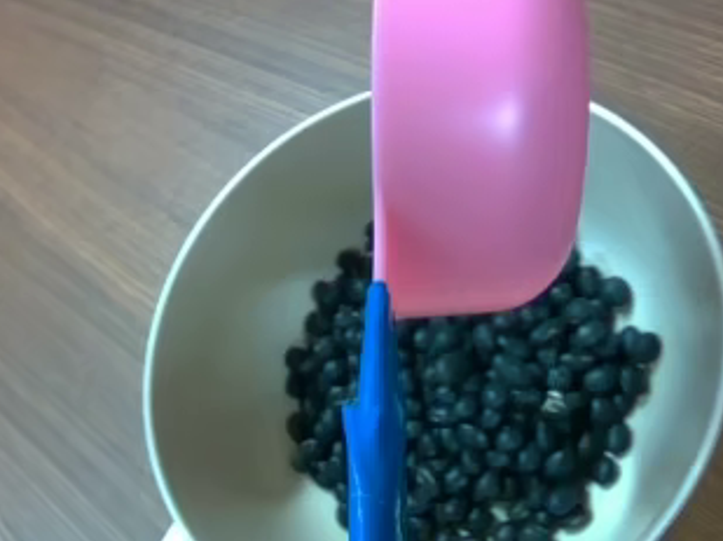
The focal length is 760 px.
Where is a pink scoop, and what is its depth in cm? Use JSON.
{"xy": [478, 19], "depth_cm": 11.6}
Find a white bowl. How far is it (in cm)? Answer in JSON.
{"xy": [291, 211], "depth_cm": 26.2}
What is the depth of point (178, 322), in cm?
24.5
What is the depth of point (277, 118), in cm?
39.0
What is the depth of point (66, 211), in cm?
42.1
